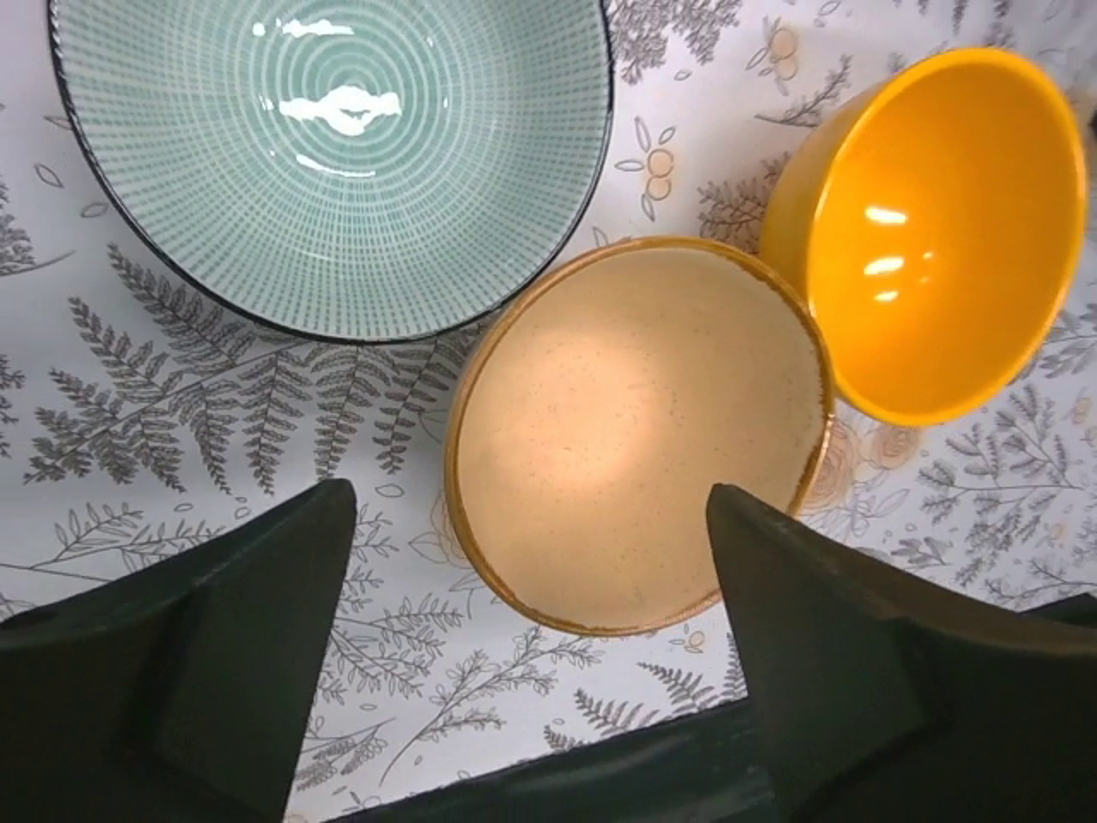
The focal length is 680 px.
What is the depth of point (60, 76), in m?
0.121
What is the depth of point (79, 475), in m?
0.193
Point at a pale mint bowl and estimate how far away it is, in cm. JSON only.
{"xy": [360, 170], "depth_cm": 18.1}
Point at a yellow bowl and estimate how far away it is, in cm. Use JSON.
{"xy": [923, 223], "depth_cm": 23.6}
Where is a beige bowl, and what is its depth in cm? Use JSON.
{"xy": [657, 372], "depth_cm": 22.8}
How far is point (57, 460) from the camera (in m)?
0.190
